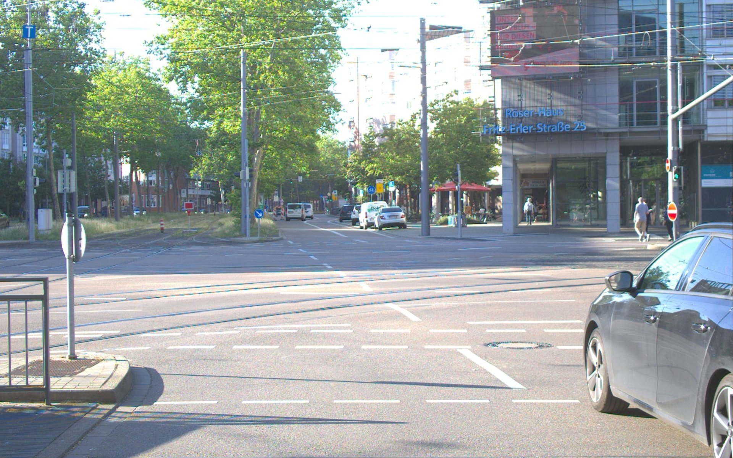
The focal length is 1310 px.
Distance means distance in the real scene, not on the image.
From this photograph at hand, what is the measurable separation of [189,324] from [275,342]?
296 cm

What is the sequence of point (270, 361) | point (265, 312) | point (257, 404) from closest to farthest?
point (257, 404) → point (270, 361) → point (265, 312)

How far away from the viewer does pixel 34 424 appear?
919 centimetres

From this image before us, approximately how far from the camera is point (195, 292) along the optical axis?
2396cm

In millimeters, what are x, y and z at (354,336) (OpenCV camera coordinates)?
(-121, 1324, 15607)

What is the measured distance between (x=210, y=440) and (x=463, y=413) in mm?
2128

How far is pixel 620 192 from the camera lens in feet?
206

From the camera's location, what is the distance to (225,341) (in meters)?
15.1

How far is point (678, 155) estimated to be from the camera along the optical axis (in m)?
67.2

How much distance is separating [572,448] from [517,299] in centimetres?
1275

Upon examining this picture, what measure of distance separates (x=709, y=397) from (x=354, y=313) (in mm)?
11842

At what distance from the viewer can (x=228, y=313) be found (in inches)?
761

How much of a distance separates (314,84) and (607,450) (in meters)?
69.8

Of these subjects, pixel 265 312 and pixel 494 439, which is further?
pixel 265 312

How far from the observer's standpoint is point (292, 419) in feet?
31.4

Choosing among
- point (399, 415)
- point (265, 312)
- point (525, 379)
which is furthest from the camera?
point (265, 312)

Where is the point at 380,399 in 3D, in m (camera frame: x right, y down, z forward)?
(0.13, 1.39, 10.49)

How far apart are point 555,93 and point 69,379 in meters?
54.9

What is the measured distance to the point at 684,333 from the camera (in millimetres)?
7891

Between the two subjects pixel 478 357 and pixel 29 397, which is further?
pixel 478 357

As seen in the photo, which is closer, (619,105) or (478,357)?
(478,357)

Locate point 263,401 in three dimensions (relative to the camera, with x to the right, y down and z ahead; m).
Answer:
(-0.80, 1.41, 10.49)

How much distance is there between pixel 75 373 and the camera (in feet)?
37.0
